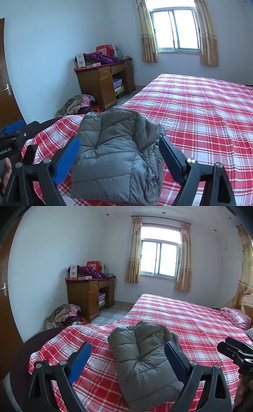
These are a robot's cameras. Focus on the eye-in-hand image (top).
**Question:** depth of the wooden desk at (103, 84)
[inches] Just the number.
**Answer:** 69

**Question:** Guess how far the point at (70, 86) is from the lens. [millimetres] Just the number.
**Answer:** 1783

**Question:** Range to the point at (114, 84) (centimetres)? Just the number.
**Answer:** 206

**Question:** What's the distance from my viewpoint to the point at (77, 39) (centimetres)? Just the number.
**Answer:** 172

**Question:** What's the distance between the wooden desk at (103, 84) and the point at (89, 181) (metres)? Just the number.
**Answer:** 1.62

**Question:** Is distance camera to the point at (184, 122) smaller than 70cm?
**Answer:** yep

